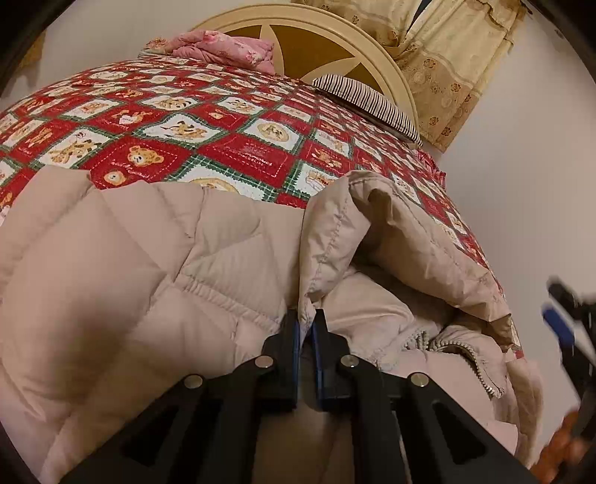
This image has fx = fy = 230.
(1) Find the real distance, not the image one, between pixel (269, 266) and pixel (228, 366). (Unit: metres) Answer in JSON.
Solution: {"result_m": 0.054}
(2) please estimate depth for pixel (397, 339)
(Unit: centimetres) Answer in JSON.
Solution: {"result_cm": 12.4}
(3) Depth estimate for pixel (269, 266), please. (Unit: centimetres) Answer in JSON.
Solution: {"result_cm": 11.5}
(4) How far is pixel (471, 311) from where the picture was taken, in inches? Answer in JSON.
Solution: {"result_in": 5.1}
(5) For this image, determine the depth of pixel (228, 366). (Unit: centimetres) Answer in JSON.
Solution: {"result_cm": 7.9}
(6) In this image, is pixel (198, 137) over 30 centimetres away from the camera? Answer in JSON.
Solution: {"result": false}
